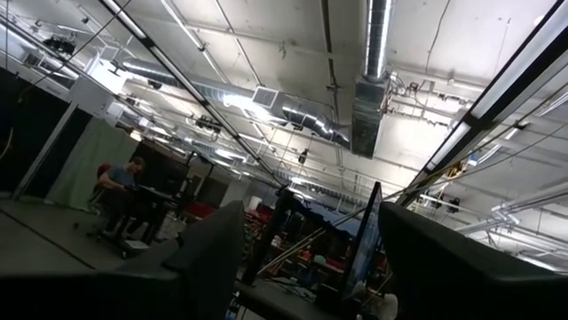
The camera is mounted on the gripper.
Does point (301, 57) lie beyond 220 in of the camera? Nope
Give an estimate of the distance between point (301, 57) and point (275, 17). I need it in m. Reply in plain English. Point (275, 17) lies at a distance from point (301, 57) of about 0.460 m.
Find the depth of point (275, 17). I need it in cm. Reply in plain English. Point (275, 17) has a depth from the camera of 243.8 cm.
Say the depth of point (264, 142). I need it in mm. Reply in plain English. The estimated depth of point (264, 142) from the camera is 4835 mm.
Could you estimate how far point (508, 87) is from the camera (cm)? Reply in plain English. Along the camera's viewing axis, point (508, 87) is 114.3 cm out.
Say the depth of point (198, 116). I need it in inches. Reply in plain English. Looking through the camera, point (198, 116) is about 187.7 in away.
